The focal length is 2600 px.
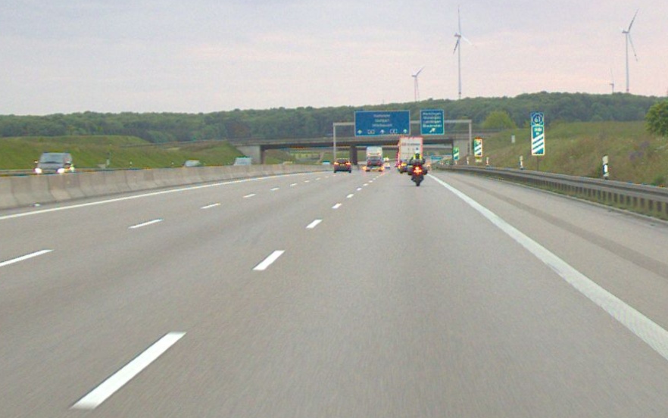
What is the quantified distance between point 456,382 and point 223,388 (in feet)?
5.14

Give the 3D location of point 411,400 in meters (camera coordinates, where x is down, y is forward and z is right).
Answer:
(1.16, 15.73, 0.47)

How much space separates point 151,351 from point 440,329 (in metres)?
3.12

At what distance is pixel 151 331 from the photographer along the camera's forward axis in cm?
2133

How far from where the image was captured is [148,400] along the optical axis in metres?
15.8

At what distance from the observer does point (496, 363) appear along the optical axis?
60.4 ft

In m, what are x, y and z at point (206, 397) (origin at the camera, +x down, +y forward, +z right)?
(1.13, 15.72, -0.77)

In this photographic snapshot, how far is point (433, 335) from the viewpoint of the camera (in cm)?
2117

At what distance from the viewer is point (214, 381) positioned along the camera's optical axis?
16.9 m

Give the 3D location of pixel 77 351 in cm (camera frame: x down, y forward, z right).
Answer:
(106, 1949, -191)

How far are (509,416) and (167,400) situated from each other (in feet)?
7.30

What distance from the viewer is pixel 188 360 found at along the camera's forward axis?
18573 millimetres

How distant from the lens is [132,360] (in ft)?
60.7

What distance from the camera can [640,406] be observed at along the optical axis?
1530 centimetres

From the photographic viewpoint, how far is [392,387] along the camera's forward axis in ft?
54.2
